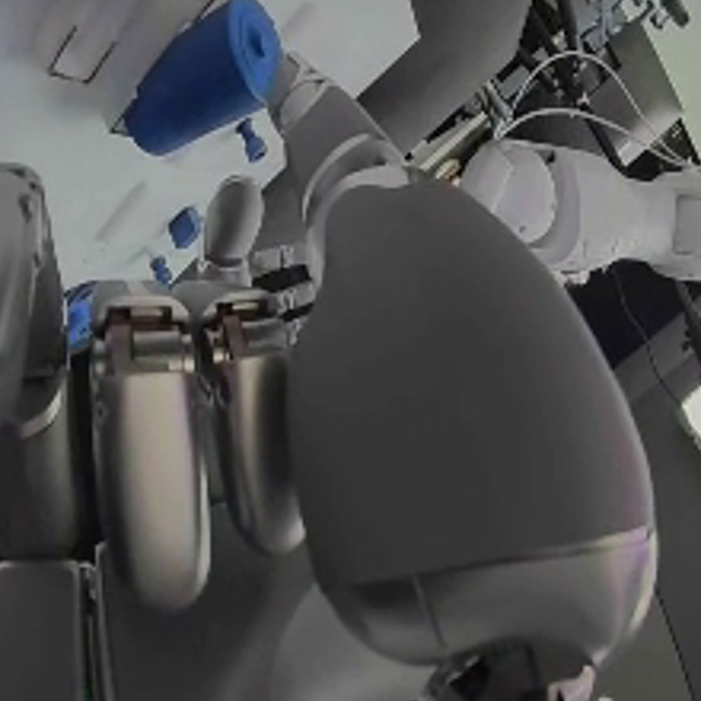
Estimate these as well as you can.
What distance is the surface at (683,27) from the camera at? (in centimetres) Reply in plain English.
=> The z-distance from the camera to the surface at (683,27) is 191.9 cm.
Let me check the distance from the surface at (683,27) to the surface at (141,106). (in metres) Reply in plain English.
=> The surface at (683,27) and the surface at (141,106) are 3.224 m apart.
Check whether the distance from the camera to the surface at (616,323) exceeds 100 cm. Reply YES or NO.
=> YES
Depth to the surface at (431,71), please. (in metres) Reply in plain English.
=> From the viewpoint of this photo, the surface at (431,71) is 0.427 m away.
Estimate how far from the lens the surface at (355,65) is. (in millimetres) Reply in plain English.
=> The range from the camera to the surface at (355,65) is 273 mm.
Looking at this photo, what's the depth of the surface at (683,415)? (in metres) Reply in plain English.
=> The distance between the lens and the surface at (683,415) is 1.956 m.
